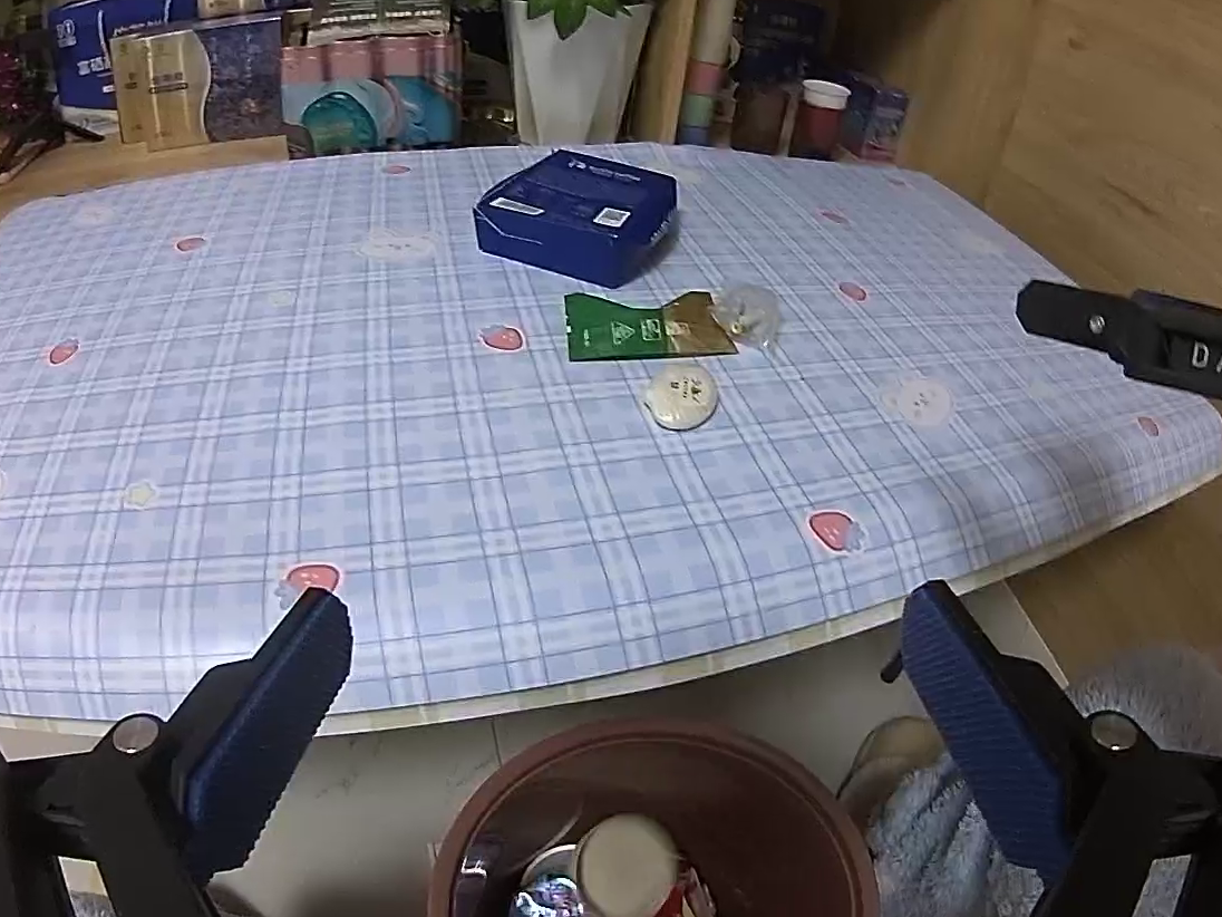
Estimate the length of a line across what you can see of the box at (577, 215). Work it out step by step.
Real span ≈ 14.3 cm
Edges: (487, 193), (667, 238)
Apparent span = √((667 - 487)² + (238 - 193)²) = 186 px
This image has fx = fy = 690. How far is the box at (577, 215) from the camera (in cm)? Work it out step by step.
Depth = focal length · real span / apparent span = 690 · 14.3 / 186 = 53.0 cm
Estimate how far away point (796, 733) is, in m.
0.739
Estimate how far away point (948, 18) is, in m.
0.792
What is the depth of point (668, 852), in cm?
46.5
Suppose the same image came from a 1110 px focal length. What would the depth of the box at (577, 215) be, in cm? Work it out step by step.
Depth = focal length · real span / apparent span = 1110 · 14.3 / 186 = 85.3 cm
